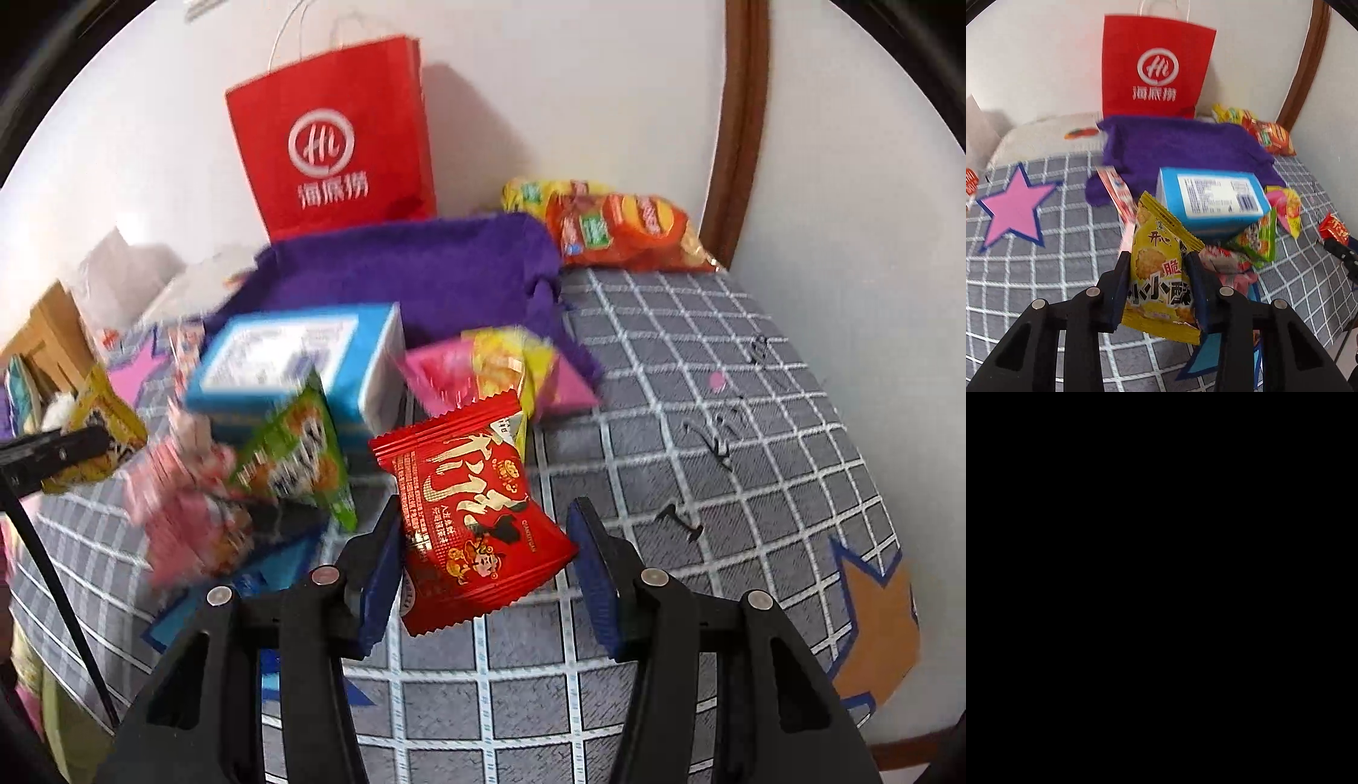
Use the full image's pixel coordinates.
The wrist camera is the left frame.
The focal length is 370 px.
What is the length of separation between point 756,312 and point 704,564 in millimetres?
309

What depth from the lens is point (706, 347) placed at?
289 millimetres

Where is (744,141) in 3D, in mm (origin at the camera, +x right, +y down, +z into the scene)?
(397, -421, 361)

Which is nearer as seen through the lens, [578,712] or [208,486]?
[578,712]

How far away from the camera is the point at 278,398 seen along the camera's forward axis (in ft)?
0.632

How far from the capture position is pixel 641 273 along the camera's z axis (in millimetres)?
366

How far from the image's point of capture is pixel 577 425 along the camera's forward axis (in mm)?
241

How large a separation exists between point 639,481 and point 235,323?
0.319 metres

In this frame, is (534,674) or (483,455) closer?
(483,455)

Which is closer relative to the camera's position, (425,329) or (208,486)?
(208,486)

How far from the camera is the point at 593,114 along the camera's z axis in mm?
397

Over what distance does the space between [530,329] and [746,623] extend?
226mm

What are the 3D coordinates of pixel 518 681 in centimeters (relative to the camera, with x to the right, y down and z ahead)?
(1.3, 13.0, 14.4)

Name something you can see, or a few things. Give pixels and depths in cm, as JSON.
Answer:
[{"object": "red snack packet", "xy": [471, 530], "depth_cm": 9.9}]

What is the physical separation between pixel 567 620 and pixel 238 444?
252 mm

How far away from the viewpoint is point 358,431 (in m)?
0.206

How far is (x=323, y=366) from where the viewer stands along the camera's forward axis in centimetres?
20.3

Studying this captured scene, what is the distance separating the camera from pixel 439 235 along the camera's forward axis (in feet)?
1.289
